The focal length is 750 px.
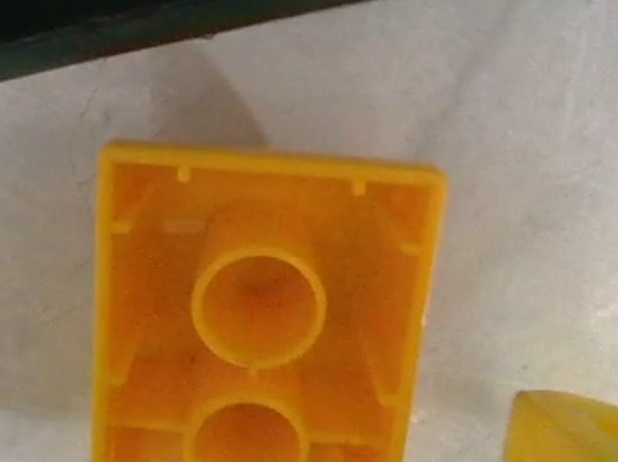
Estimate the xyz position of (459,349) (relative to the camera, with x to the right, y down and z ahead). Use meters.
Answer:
(0.019, 0.015, 0.101)

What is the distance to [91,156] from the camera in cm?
8.8

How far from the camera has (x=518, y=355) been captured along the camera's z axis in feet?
0.33

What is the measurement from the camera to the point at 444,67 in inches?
3.44

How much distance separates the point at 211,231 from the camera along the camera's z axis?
76mm

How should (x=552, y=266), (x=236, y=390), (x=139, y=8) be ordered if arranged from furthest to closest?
1. (x=552, y=266)
2. (x=236, y=390)
3. (x=139, y=8)

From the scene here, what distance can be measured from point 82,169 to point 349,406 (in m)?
0.04

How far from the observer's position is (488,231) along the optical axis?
9.5 centimetres

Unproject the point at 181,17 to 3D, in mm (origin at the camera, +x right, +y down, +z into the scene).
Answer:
(-9, -15, 51)

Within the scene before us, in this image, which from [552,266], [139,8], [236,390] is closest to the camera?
[139,8]

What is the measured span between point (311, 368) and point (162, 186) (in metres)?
0.03

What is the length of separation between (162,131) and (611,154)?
0.178 feet

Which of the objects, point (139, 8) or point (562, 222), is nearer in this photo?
point (139, 8)

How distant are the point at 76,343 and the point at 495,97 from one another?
0.06m

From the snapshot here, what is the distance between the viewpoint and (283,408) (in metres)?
0.08

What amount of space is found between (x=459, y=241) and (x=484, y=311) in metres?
0.01

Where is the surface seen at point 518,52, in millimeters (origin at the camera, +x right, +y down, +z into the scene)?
(24, -21, 87)

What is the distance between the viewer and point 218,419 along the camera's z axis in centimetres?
8.1

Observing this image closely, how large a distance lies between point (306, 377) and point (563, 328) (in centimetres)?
3.8

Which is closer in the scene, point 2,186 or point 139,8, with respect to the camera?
point 139,8

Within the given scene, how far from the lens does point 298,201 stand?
7.6 centimetres

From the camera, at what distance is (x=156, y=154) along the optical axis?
0.07 m
